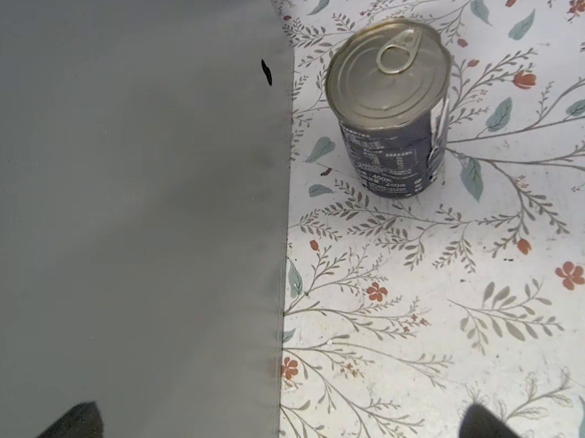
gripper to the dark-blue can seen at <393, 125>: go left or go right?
Right.
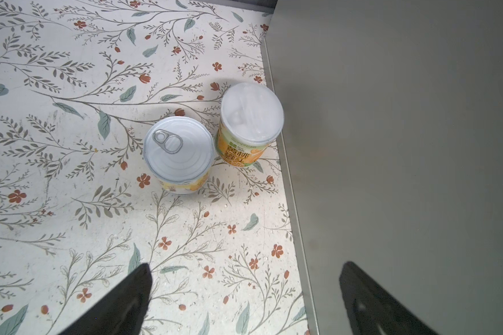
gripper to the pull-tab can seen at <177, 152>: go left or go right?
Left.
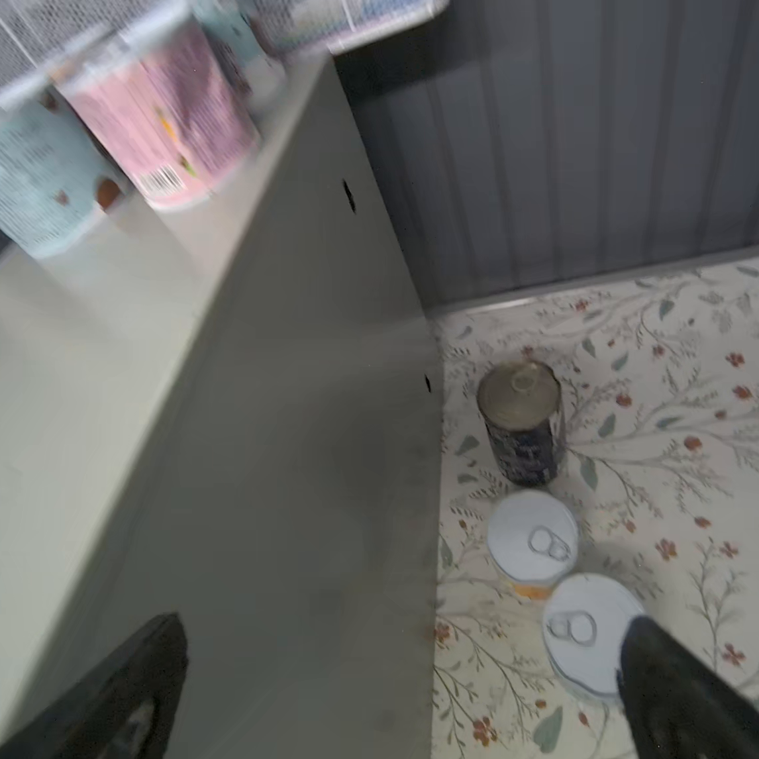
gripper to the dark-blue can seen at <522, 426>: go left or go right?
Right.
